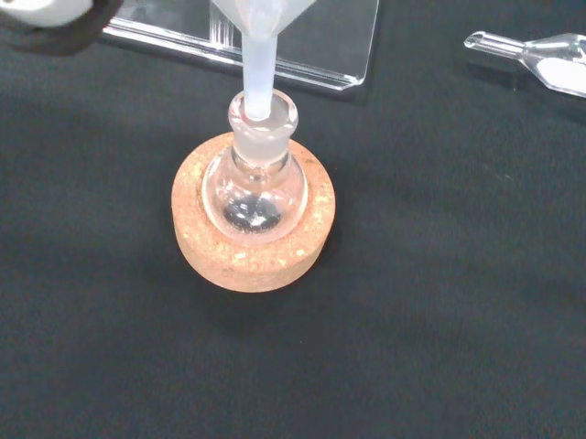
The photo places point x=431, y=276 at a depth of 29.4 cm.
The distance between the camera and point x=439, y=352 comes out to 27.6 cm.
Measured in 3D, the distance from point x=211, y=344 to point x=465, y=22 is 27.7 cm.
In this image, the depth of point x=340, y=73 is roughly 34.8 cm.
Along the camera's viewing axis, point x=211, y=344 is 26.3 cm out.
Of point x=74, y=141 and point x=452, y=17, the one in front from the camera's view is point x=74, y=141.
The camera is separated from point x=465, y=22 by 38.6 cm.
A string stretched from point x=439, y=352 to point x=340, y=73 would measure 17.7 cm.
